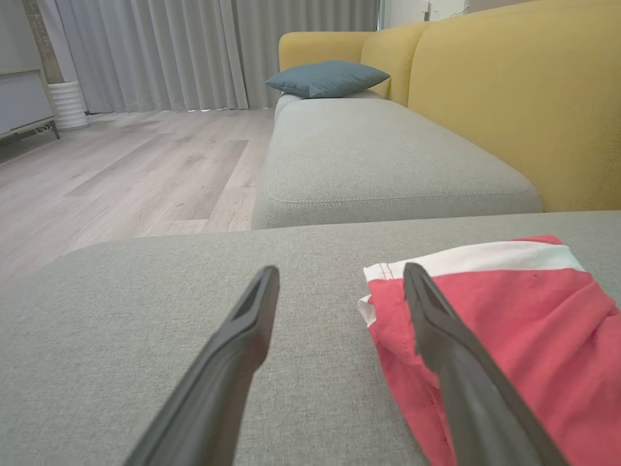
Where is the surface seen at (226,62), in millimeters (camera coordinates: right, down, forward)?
(-848, -1727, 3325)

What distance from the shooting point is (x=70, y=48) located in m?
3.23

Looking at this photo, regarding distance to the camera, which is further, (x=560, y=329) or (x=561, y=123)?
(x=561, y=123)

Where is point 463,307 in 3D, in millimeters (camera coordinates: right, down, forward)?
(85, 41, 166)

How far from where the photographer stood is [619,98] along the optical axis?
45.6cm

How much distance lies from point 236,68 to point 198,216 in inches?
104.58

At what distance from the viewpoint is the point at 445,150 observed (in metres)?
0.68

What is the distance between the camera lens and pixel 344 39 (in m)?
2.48

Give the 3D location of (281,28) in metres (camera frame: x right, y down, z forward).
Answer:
(-0.288, -2.032, 3.224)

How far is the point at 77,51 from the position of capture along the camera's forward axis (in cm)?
324.2

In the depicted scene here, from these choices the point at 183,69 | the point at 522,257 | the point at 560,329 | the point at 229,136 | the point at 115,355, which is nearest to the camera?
the point at 560,329

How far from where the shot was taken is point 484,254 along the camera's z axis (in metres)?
0.20

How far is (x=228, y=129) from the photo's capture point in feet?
8.79

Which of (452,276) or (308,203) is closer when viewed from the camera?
(452,276)

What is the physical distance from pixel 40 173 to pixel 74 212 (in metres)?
0.73

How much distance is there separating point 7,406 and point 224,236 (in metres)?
0.24

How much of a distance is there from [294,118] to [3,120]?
2118 mm

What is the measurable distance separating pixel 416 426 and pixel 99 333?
0.24 metres

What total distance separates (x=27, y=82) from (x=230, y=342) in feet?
10.18

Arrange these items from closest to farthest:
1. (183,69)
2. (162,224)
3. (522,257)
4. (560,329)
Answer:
(560,329) < (522,257) < (162,224) < (183,69)

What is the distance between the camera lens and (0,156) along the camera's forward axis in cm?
216.0

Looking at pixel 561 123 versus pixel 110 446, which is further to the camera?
pixel 561 123

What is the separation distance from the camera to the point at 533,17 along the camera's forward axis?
2.180ft
